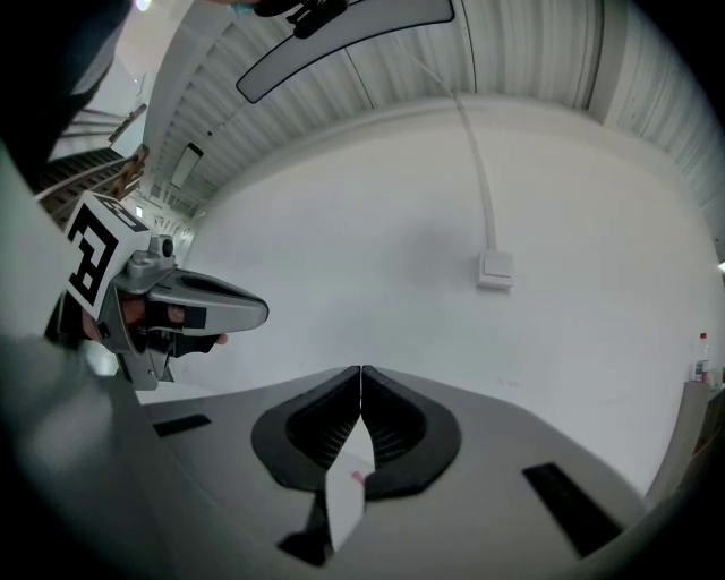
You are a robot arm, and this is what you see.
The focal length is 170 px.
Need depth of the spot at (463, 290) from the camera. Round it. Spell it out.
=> Forty centimetres
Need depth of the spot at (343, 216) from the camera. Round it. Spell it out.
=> Sixty-three centimetres
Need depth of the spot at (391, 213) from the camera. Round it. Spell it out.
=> Fifty-four centimetres
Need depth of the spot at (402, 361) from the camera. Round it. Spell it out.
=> Forty-one centimetres
